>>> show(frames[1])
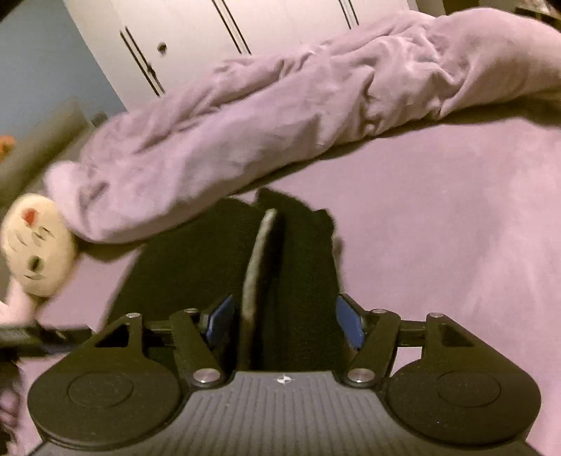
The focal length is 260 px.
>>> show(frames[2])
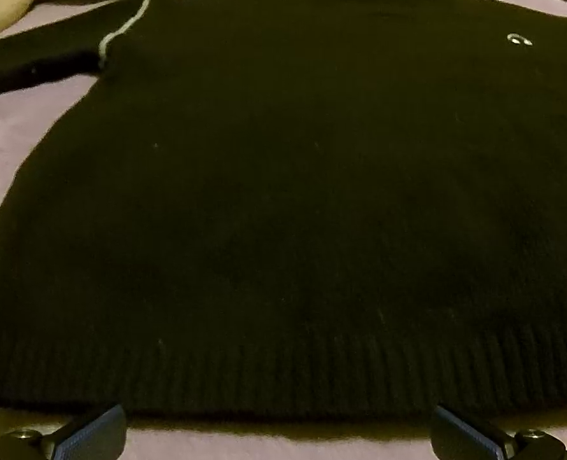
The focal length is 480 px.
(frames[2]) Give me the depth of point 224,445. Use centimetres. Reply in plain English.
The camera is 18.6 centimeters from point 224,445.

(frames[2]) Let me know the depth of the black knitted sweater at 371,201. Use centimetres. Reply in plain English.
Around 25.6 centimeters.

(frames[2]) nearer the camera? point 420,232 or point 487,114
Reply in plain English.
I'd say point 420,232.

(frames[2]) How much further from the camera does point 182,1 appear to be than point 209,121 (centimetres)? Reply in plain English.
The gap is 22.0 centimeters.

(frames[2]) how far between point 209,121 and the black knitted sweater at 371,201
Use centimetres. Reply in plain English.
Best guess: 13.6 centimeters.

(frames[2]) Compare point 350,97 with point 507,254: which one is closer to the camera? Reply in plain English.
Point 507,254 is the nearer one.

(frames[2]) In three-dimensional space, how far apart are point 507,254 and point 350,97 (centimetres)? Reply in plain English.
Somewhere around 17.2 centimeters.

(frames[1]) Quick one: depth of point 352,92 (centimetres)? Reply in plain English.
Point 352,92 sits about 32.2 centimeters away.

